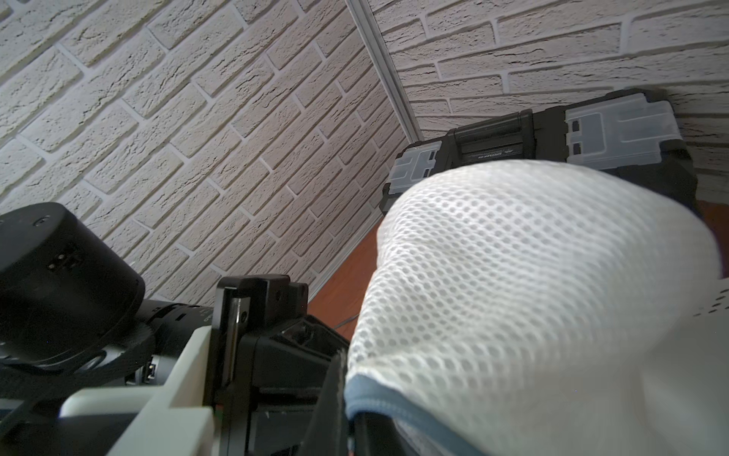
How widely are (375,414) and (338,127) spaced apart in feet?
2.357

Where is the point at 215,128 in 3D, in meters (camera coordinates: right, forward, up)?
(-0.296, 0.558, 0.193)

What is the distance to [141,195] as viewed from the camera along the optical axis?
0.515 m

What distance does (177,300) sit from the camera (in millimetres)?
603

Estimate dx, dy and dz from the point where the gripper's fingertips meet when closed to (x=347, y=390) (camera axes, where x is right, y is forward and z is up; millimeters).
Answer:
(-2, -25, 8)

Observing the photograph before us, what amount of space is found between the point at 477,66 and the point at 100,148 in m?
0.758

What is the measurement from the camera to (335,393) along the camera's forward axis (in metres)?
0.073

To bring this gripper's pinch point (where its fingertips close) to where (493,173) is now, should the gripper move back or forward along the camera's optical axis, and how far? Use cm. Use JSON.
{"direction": "forward", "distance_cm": 1.9}

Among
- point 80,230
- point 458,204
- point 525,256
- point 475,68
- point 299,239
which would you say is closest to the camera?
point 525,256

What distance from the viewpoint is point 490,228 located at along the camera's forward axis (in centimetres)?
9.8

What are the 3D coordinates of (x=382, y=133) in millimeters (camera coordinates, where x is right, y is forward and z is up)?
(96, 806, 266)

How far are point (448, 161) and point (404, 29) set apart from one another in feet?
1.179

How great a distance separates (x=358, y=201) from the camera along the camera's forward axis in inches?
32.36

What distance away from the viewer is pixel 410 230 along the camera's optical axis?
0.111 m

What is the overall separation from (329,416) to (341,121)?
2.381 ft

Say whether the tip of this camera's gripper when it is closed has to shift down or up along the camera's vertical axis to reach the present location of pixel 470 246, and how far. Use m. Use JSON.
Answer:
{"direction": "up", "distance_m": 0.042}

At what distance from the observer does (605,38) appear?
377 mm

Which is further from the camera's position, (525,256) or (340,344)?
(340,344)

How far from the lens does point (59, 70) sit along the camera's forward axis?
0.417 meters

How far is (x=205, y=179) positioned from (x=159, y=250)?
173mm

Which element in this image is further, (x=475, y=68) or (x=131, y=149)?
(x=475, y=68)

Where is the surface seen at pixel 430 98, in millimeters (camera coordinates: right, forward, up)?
(221, 713, 326)

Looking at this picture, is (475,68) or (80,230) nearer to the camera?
(80,230)

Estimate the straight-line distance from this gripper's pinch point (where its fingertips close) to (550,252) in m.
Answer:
0.079

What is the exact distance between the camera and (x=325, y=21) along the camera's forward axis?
62.9 cm

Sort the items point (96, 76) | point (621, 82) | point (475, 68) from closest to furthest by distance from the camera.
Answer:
1. point (621, 82)
2. point (96, 76)
3. point (475, 68)

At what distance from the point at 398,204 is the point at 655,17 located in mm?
484
